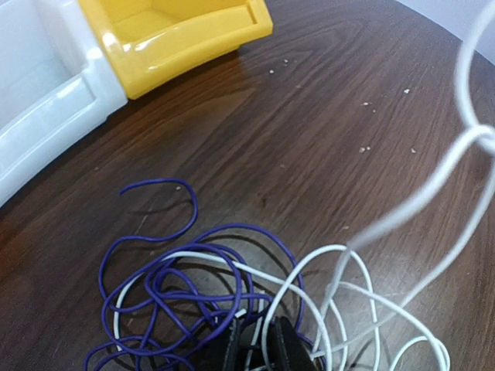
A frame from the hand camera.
(1) With x growing to the right, is centre_x minus the white plastic bin at (60, 88)'s x less than zero?
Solution: No.
(2) After flipping this image so left swaps with right, is the white plastic bin at (60, 88) on the right or left?
Solution: Right.
